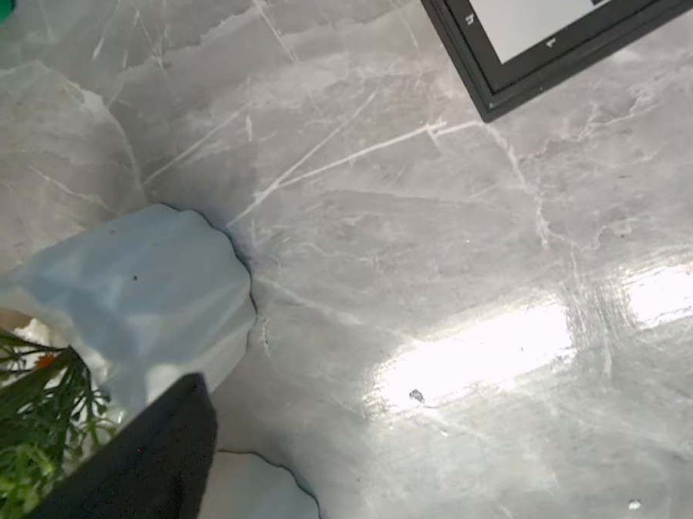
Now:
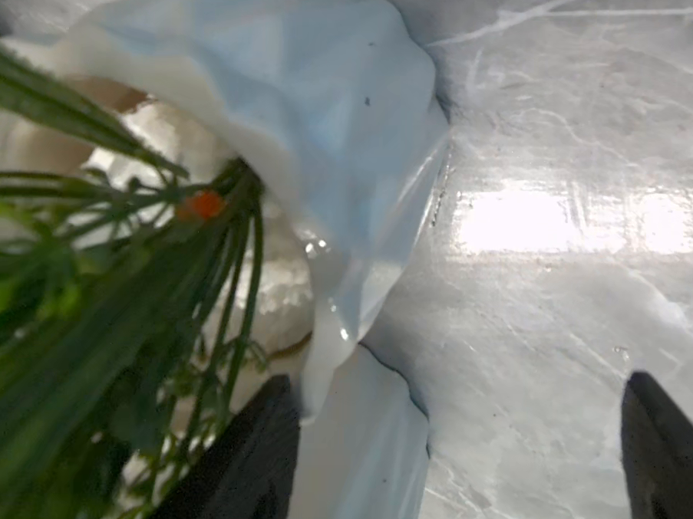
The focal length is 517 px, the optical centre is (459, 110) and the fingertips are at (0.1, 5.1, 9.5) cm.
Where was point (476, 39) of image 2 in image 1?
[248, 214]
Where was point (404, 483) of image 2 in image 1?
out of view
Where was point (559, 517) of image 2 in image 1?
out of view
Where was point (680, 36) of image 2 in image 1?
[352, 173]
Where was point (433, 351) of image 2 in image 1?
[300, 440]
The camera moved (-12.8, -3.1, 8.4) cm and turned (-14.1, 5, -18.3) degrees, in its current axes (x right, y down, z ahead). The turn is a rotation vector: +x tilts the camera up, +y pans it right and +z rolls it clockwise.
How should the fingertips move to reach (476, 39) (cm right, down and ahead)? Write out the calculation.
Match in image 1: (248, 214)
Lens distortion: small
Corrected for the turn = (248, 214) rotated by (14.1, -5, 18.3) degrees = (192, 8)
Shift in x = 192 − 476 = -284 px
Pixels from centre = 192 − 459 = -267 px
Depth = (focal length × move right − pixels from centre × move ahead) ÷ shift = (517 × (-12.8) − (-267) × 8.4) ÷ (-284) = (-6617.6 − (-2242.8)) ÷ (-284) = -4374.8 ÷ (-284) = 15.4 cm
Right of the camera = (x − centre x) × depth ÷ focal length = (476 − 459) × 15.4 ÷ 517 = 0.5 cm
Down from the camera = (y − centre y) × depth ÷ focal length = (39 − 110) × 15.4 ÷ 517 = -2.1 cm
From the fingertips = (right, down, depth) − fingertips = (0.5, -2.1, 15.4) − (0.1, 5.1, 9.5) = (0.4, -7.2, 5.9) cm
Is that point where the fingertips would close? no
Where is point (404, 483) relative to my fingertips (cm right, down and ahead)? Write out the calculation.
Match in image 1: out of view, so can't triangulate
Estimated depth ≈ 17.6 cm
Right of the camera ≈ -1.9 cm
Down from the camera ≈ 11.9 cm
From the fingertips = (right, down, depth) − fingertips = (-1.9, 11.9, 17.6) − (0.1, 5.1, 9.5) = (-2.0, 6.8, 8.1) cm
Is that point where the fingertips would close? no
